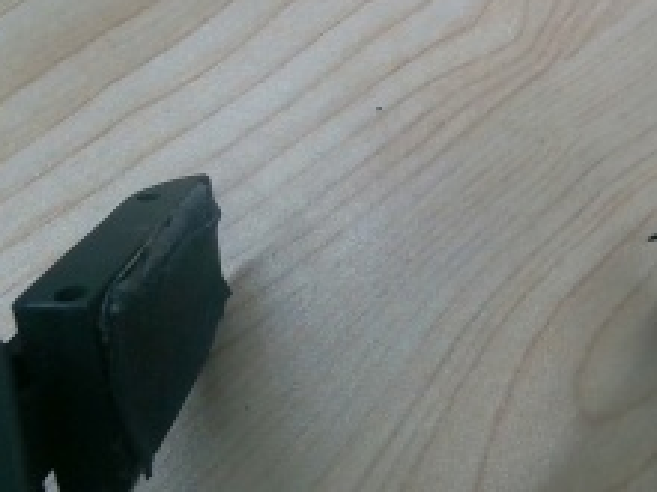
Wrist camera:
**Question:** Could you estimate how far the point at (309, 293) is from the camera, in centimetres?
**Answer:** 10.6

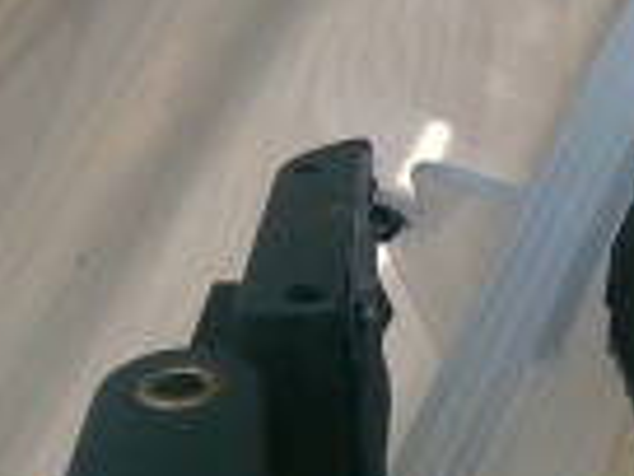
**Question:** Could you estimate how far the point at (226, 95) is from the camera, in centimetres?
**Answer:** 23.0

